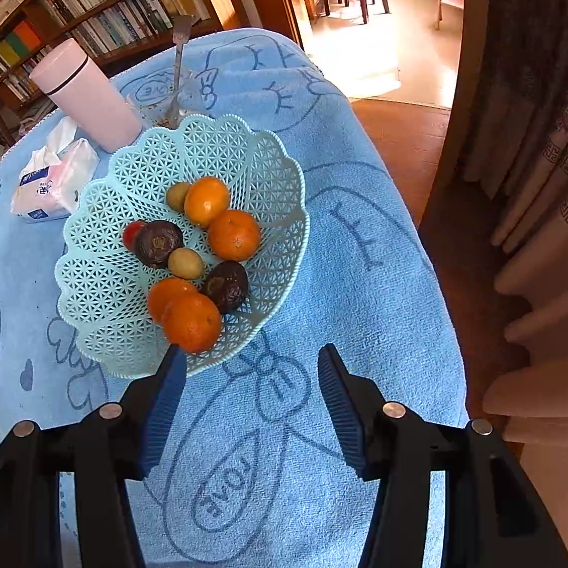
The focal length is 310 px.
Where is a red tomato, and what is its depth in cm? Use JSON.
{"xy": [131, 231], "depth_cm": 25.6}
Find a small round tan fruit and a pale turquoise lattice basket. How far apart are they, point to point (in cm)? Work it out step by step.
Small round tan fruit: pixel (187, 265), depth ≈ 22.8 cm
Pale turquoise lattice basket: pixel (103, 281), depth ≈ 25.6 cm
Offset in the image plane ≈ 8.6 cm
Depth offset = 25.6 - 22.8 = 2.8 cm
Distance = sqrt(offset in the image plane^2 + depth offset^2) = sqrt(8.6^2 + 2.8^2) = 9.0 cm
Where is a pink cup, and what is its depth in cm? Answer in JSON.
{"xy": [64, 75], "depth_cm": 22.6}
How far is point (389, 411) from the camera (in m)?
0.074
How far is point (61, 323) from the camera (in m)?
0.279
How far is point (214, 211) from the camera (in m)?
0.234
